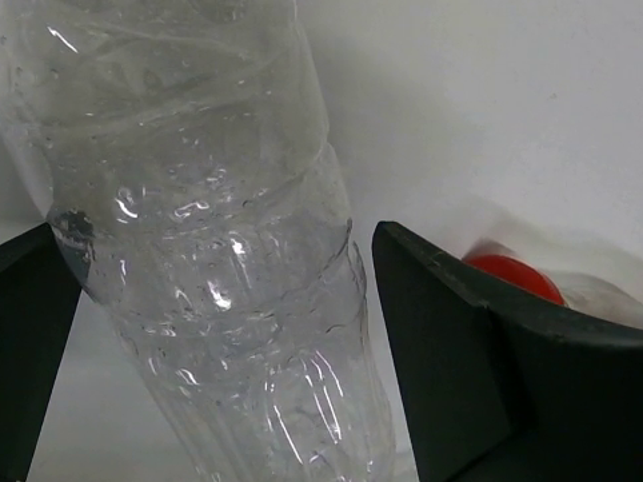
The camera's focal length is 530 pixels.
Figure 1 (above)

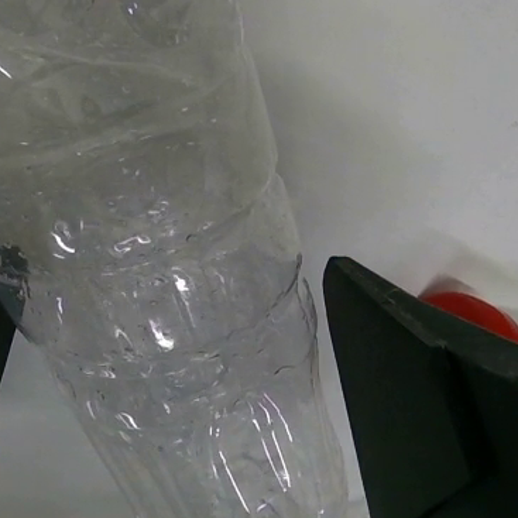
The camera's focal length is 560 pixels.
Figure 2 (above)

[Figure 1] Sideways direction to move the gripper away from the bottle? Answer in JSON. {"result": "right"}
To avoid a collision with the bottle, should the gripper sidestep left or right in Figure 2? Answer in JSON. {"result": "right"}
